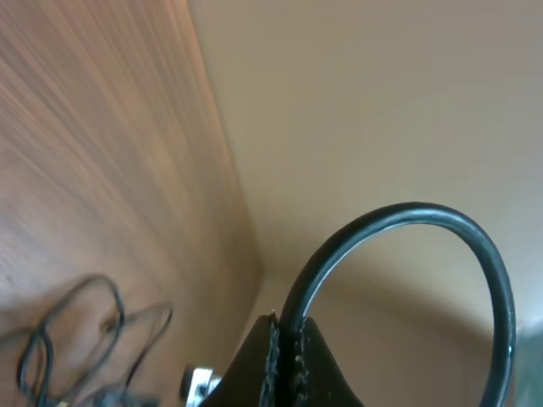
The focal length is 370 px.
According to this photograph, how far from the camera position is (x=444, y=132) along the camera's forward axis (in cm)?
49.4

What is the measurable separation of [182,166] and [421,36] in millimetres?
357

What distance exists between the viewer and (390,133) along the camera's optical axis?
1.740ft

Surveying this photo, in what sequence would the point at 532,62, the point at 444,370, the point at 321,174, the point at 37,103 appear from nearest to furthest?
the point at 37,103, the point at 532,62, the point at 321,174, the point at 444,370

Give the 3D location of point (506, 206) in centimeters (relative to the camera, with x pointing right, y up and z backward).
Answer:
(37.7, -0.5, -56.9)

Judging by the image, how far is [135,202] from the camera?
461 millimetres

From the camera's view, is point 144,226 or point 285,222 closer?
point 144,226

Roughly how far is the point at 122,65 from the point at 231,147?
319 mm

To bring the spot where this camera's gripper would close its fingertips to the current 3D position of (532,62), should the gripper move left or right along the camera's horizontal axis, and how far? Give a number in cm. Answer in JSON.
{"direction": "right", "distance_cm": 27.5}

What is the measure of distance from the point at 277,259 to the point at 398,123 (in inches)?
25.71

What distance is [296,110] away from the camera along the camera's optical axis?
561 millimetres

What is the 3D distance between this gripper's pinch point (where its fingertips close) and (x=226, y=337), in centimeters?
91.6

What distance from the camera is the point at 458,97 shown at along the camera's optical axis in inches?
17.43

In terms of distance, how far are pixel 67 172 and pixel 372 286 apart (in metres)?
0.88

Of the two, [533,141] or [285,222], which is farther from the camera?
[285,222]

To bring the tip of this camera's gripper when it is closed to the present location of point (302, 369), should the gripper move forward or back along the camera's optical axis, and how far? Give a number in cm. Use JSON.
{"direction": "back", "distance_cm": 3.0}

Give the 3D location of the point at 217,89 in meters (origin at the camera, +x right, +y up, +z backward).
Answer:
(-0.084, 0.179, -0.582)

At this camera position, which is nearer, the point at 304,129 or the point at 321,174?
the point at 304,129

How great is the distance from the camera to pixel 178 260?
600mm

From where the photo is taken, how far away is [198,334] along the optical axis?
759 millimetres

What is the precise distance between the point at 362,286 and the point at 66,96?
3.014ft

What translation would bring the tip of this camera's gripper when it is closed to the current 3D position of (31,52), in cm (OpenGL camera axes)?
(-19.1, 15.2, -19.8)

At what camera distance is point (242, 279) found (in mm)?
956

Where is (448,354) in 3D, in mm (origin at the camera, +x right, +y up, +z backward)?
(505, -430, -1016)

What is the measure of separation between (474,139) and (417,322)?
74.7 centimetres

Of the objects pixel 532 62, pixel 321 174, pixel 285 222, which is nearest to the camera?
pixel 532 62

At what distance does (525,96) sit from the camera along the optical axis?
409 millimetres
